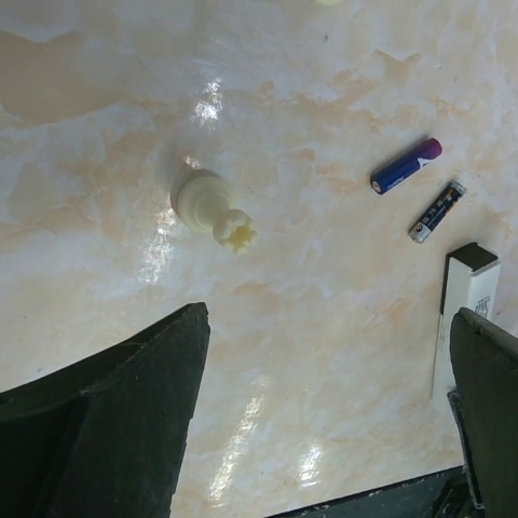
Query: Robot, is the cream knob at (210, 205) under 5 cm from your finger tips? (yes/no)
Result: no
